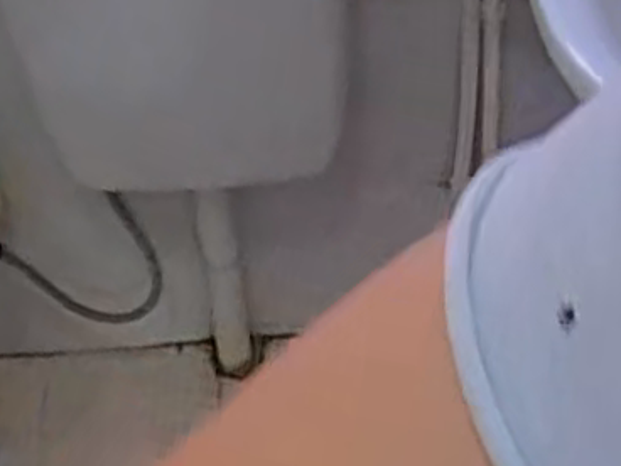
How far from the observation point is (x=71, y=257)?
1.330 m

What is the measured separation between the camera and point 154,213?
128.5cm

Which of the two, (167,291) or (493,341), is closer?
(493,341)

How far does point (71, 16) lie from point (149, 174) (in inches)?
8.65

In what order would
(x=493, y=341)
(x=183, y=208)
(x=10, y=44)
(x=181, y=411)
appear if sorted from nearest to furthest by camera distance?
(x=493, y=341), (x=10, y=44), (x=183, y=208), (x=181, y=411)

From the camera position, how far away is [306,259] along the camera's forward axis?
1399 mm

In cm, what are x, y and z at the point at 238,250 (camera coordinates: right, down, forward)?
(-8.9, 2.2, 137.2)

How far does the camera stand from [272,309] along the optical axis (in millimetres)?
1486

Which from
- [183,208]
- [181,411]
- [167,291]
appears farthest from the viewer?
[181,411]

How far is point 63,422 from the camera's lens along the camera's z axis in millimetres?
1578

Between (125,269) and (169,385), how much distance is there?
0.877 feet

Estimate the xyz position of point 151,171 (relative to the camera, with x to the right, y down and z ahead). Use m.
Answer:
(-0.175, -0.067, 1.214)

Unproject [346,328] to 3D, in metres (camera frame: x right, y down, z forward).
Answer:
(0.008, 0.022, 0.251)

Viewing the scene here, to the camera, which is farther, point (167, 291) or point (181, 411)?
point (181, 411)

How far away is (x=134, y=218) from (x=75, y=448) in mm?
469

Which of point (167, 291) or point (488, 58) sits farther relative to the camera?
point (167, 291)

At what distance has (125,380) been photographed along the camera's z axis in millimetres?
1558

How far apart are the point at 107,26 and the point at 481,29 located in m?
0.388

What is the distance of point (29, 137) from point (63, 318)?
35.5 cm

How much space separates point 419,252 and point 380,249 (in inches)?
45.99

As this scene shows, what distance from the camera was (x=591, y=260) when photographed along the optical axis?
7.23 inches

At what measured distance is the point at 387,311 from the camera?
249mm

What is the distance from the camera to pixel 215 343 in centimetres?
153.3
